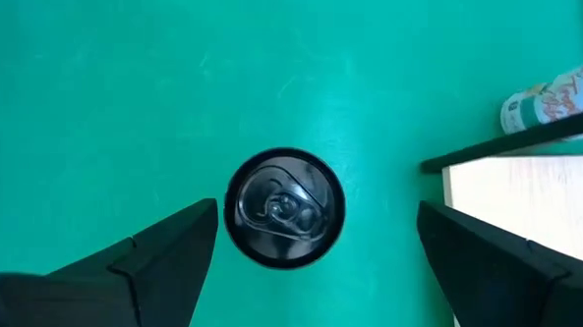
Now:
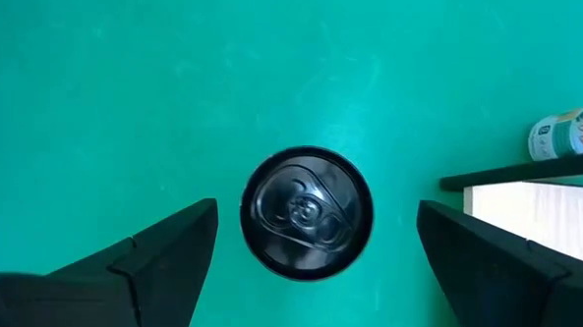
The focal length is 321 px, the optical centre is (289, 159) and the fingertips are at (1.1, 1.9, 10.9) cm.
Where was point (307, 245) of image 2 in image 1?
[288, 237]
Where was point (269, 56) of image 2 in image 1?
[246, 63]
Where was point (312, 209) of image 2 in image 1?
[290, 204]
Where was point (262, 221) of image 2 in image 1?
[245, 219]
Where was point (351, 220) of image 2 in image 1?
[326, 211]
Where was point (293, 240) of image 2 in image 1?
[275, 233]
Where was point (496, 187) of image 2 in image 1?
[472, 164]
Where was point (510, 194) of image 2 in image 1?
[487, 170]
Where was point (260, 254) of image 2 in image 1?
[246, 249]
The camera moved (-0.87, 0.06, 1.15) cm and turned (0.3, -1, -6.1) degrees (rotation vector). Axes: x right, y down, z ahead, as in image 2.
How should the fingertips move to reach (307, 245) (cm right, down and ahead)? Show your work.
Match in image 1: (288, 237)
Lens distortion: small
Corrected for the turn = (288, 237) rotated by (-0.3, 1, 6.1) degrees = (285, 239)
Disparity in x = 285 - 307 = -22 px
Pixels from centre = 285 - 289 = -4 px
Depth = (focal length * move right - pixels from centre * move ahead) / disparity = (321 * (-0.87) - (-4) * 1.15) / (-22) = (-279.27 - (-4.6)) / (-22) = -274.67 / (-22) = 12.5 cm
Right of the camera = (x - centre x) * depth / focal length = (307 - 289) * 12.5 / 321 = 0.7 cm
Down from the camera = (y - centre y) * depth / focal length = (245 - 159) * 12.5 / 321 = 3.3 cm
Offset = (right, down, depth) - fingertips = (0.7, 3.3, 12.5) - (1.1, 1.9, 10.9) = (-0.4, 1.4, 1.6) cm
Is that point where the fingertips would close? no
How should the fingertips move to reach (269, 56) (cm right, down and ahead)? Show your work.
Match in image 1: (246, 63)
Lens distortion: small
Corrected for the turn = (246, 63) rotated by (-0.3, 1, 6.1) degrees = (262, 61)
Disparity in x = 262 - 269 = -7 px, too small to triangulate
Estimated depth ~ 30.7 cm
Right of the camera = (x - centre x) * depth / focal length = (269 - 289) * 30.7 / 321 = -1.9 cm
Down from the camera = (y - centre y) * depth / focal length = (56 - 159) * 30.7 / 321 = -9.9 cm
Offset = (right, down, depth) - fingertips = (-1.9, -9.9, 30.7) - (1.1, 1.9, 10.9) = (-3.0, -11.8, 19.8) cm
Is that point where the fingertips would close? no
